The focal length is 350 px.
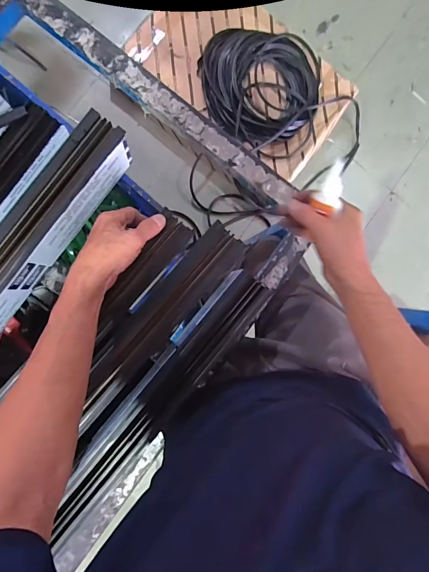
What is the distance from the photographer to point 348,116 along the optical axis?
1.482 m

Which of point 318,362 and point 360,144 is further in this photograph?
point 360,144

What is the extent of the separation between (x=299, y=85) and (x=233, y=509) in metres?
1.509

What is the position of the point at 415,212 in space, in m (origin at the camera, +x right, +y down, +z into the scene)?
(0.869, -0.317, 1.516)

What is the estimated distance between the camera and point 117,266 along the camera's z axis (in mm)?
411

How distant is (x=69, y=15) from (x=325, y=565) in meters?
0.754

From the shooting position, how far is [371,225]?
154.3 cm

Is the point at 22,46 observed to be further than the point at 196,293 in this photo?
Yes

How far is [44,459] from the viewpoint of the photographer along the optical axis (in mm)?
314

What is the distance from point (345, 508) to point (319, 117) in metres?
1.471

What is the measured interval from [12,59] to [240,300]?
1.459 m

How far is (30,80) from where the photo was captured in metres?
1.338

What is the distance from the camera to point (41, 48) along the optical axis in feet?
4.382

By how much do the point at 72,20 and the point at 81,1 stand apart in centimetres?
93.4

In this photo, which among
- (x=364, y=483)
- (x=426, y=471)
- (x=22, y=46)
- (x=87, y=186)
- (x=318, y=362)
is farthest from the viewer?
(x=22, y=46)

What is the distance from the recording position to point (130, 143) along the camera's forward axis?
139.0 centimetres

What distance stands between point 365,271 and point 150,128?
1.250 metres

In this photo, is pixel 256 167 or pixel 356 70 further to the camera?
pixel 356 70

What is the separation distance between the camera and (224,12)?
1.370 metres

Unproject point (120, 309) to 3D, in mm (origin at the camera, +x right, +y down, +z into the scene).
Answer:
(-126, 31, 470)

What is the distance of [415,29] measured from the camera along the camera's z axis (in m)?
1.594

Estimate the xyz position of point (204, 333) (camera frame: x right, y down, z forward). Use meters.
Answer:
(-0.013, 0.065, 0.476)

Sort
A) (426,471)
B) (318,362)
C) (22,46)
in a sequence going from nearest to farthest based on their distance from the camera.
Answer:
1. (426,471)
2. (318,362)
3. (22,46)
